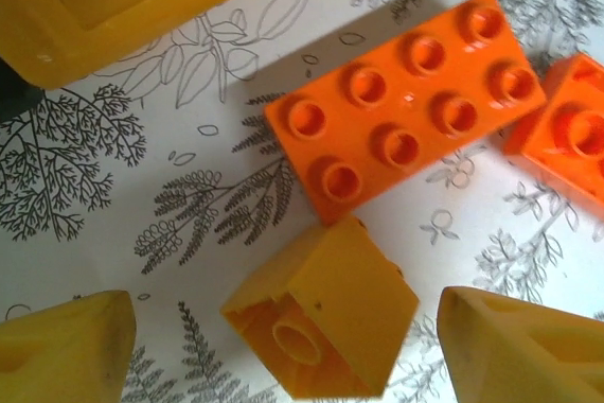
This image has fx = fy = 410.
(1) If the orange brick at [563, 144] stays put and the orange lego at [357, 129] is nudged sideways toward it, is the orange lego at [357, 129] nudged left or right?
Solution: right
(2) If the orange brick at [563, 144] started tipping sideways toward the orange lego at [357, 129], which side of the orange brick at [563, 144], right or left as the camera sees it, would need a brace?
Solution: left
